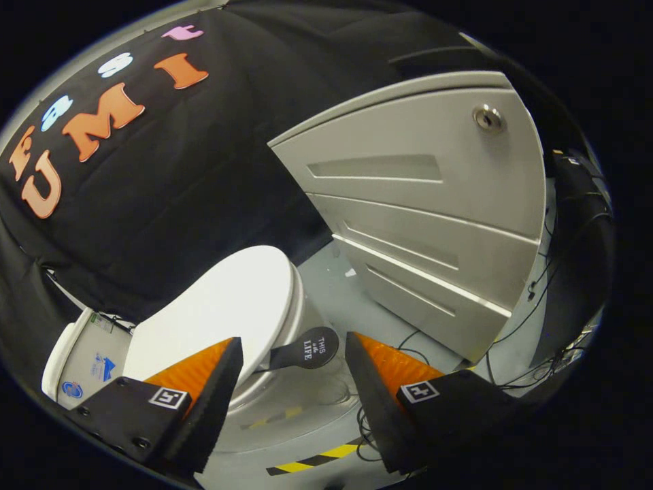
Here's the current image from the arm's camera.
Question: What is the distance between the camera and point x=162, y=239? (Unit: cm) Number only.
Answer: 95.4

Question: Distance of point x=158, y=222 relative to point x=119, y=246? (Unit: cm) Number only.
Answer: 31.5

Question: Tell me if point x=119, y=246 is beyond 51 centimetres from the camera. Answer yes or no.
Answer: yes

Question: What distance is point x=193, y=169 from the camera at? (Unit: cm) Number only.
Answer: 85.0

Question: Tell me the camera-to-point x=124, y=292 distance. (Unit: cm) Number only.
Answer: 93.6

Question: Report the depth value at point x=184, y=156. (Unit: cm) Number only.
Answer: 79.3

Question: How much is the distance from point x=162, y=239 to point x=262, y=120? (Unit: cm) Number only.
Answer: 86.9

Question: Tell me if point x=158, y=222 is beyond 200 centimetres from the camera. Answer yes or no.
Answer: no

